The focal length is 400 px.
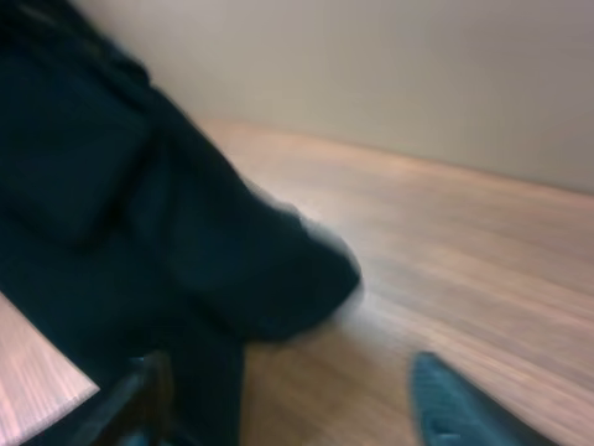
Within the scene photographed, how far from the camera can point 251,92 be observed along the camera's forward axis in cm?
71.5

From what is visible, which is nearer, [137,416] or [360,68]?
[137,416]

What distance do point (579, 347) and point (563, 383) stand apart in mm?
39

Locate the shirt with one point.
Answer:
[92,212]

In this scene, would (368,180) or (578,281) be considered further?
(368,180)

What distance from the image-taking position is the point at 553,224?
17.87 inches

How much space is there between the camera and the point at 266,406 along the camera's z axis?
1.328ft

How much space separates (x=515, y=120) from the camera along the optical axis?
1.482 feet

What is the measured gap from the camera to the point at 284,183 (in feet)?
2.111

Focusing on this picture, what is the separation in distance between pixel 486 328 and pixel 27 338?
1.970 ft

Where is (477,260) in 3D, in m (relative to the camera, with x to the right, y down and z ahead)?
(0.203, 0.043, 0.451)

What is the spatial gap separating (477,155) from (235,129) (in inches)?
18.48

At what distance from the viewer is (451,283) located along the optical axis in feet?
1.451

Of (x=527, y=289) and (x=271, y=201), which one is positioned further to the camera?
(x=271, y=201)

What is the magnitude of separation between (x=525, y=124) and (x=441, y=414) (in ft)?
1.510

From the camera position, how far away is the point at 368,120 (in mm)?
595

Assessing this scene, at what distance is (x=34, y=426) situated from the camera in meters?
0.466

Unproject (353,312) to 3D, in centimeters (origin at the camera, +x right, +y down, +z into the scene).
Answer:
(6.3, 10.1, 45.1)
